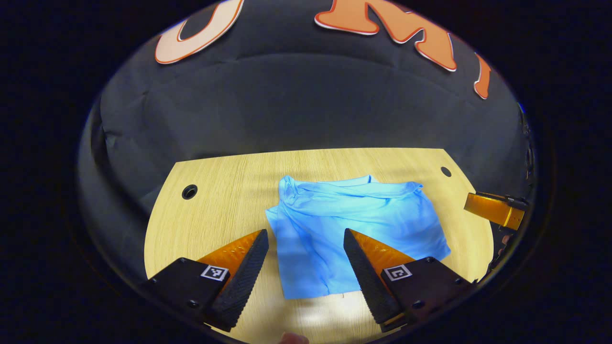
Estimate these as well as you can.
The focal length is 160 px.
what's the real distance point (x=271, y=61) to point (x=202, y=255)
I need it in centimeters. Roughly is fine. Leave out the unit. 44
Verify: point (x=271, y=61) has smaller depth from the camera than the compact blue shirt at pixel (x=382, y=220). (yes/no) Yes.
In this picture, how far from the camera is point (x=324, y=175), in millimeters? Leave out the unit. 380
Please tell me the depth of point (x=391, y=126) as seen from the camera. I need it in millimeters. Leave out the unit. 376
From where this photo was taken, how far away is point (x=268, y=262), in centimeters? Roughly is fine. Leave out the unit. 23
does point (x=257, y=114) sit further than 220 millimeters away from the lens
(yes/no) Yes.
